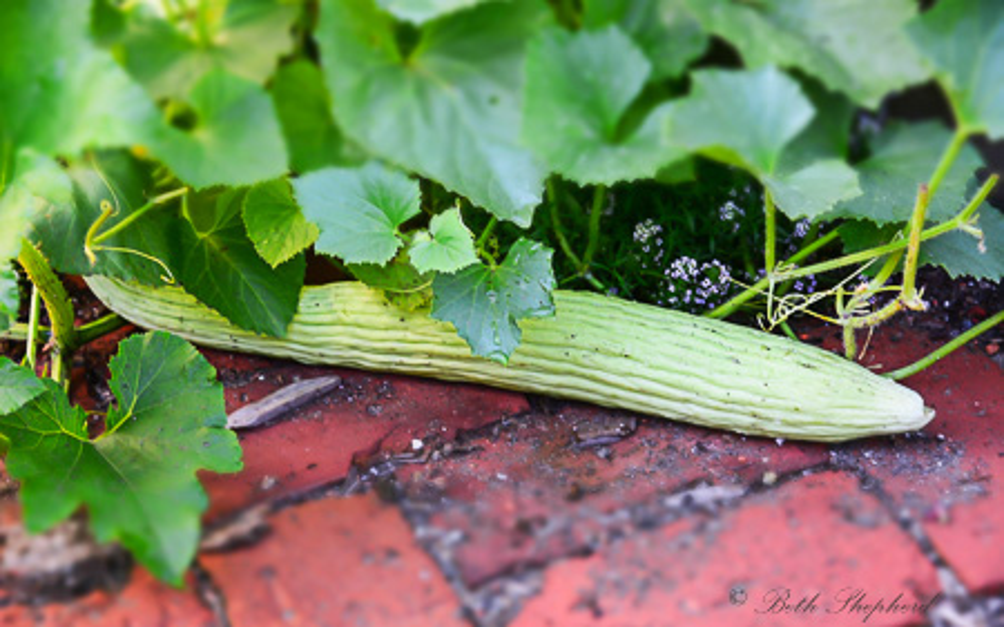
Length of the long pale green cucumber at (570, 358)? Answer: 465 mm
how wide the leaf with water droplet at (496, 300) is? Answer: 59 mm
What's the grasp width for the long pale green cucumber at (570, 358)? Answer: 56 mm
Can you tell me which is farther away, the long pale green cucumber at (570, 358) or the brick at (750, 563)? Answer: the long pale green cucumber
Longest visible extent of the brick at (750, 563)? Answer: 183 mm
